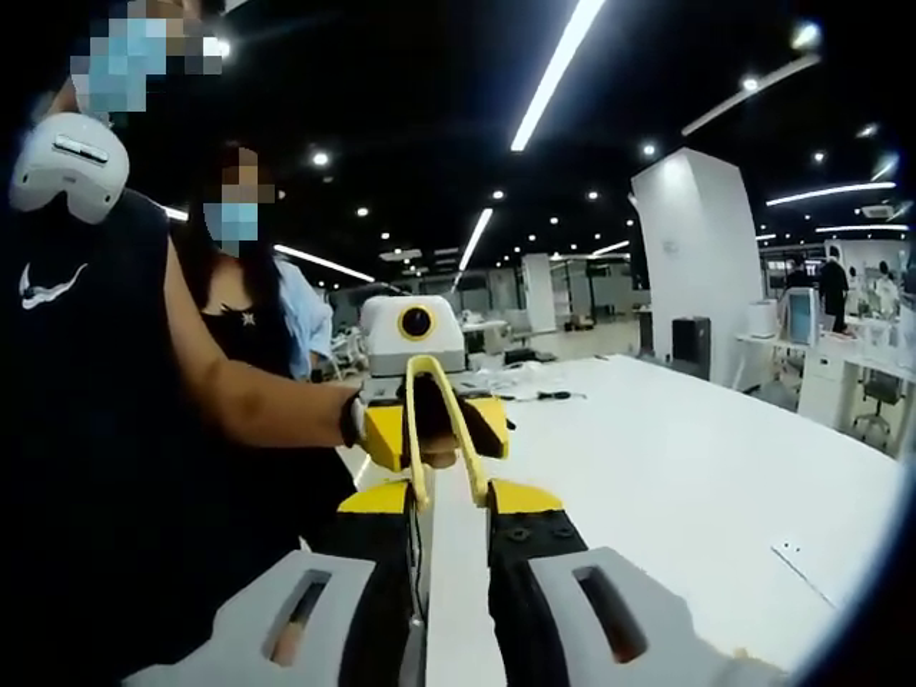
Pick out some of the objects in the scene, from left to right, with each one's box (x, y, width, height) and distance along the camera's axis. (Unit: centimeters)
1. office chair: [505, 309, 27, 37]; 557.6 cm
2. black computer case: [671, 316, 40, 65]; 206.1 cm

